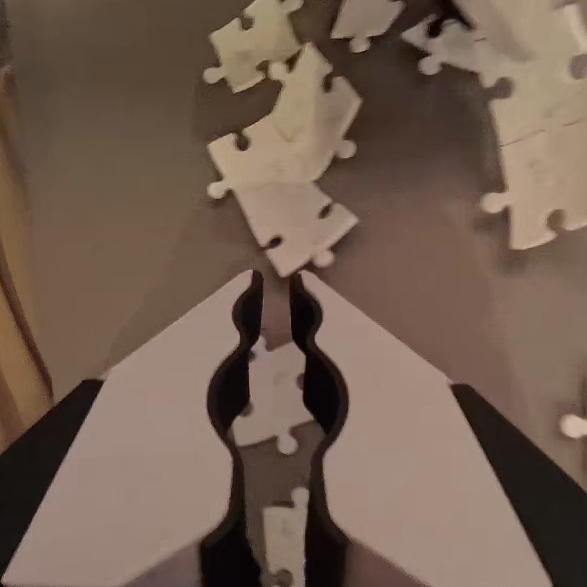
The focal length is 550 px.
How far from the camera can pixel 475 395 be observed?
0.305 ft

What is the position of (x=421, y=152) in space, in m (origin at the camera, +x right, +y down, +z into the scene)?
(0.039, -0.042, 0.176)

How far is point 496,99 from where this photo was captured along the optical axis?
0.510 feet

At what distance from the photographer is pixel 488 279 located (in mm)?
161

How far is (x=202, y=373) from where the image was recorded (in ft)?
0.313

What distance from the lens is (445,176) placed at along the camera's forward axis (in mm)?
172

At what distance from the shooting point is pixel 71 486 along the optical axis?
0.239 feet

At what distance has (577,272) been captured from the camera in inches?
6.08

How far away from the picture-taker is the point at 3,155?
0.255 metres

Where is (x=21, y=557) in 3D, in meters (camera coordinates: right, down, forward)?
(-0.033, 0.032, 0.063)

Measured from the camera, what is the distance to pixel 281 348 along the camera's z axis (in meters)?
0.174

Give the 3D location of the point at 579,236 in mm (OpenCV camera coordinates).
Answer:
(79, -15, 157)
